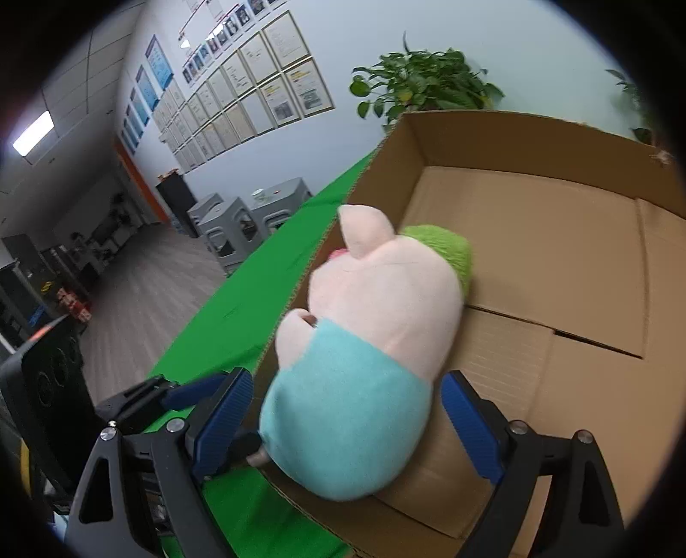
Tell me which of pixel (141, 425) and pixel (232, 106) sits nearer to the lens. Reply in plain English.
Pixel (141, 425) is closer.
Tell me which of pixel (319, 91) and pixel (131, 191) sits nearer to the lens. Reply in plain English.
Pixel (319, 91) is closer.
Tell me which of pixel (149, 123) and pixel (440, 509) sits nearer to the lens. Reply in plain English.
Pixel (440, 509) is closer.
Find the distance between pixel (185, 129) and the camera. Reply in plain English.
It's roughly 1.97 m from the lens.
